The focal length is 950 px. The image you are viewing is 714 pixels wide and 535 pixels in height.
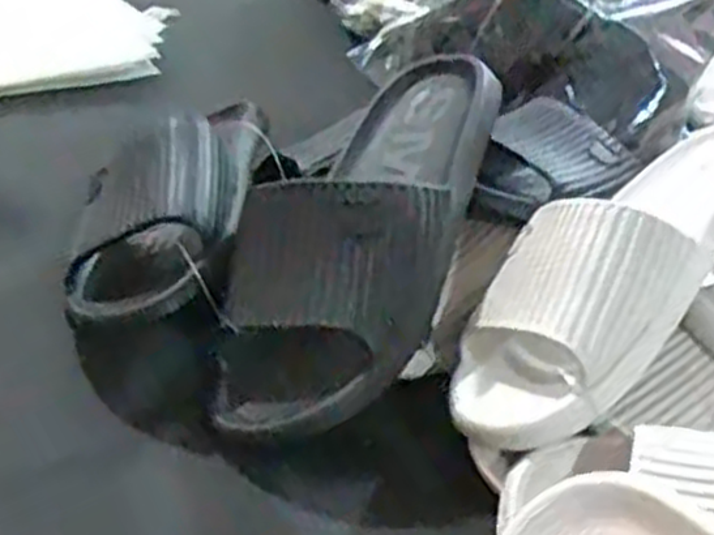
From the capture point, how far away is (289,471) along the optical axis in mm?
482

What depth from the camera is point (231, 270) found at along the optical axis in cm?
51.4

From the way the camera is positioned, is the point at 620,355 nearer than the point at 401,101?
Yes

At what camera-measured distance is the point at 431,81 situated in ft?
2.024

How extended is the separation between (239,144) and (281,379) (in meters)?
0.185

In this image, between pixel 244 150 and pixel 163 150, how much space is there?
8.5 centimetres

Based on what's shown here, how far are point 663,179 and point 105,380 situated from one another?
351mm

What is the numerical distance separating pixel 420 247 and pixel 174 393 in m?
0.151

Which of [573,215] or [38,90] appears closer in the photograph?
[573,215]

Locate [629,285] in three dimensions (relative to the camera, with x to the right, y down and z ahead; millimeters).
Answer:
(132, 9, 460)

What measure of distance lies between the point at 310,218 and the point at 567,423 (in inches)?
6.63

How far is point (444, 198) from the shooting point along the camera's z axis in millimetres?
522

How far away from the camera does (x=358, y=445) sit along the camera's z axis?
0.495 metres

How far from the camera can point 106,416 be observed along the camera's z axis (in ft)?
1.645

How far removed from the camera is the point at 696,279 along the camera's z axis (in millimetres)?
489

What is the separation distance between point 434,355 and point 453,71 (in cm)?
18.9

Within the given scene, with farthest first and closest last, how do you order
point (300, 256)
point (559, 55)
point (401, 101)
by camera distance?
point (559, 55)
point (401, 101)
point (300, 256)

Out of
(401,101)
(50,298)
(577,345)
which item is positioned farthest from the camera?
(401,101)

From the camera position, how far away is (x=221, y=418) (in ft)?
1.625

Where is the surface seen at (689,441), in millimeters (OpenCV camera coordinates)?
(145, 76, 414)

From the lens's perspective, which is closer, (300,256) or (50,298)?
(300,256)

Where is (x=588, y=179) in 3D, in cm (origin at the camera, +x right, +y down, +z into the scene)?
(14.3, -5.5, 58.9)

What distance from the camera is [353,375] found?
47.9 cm
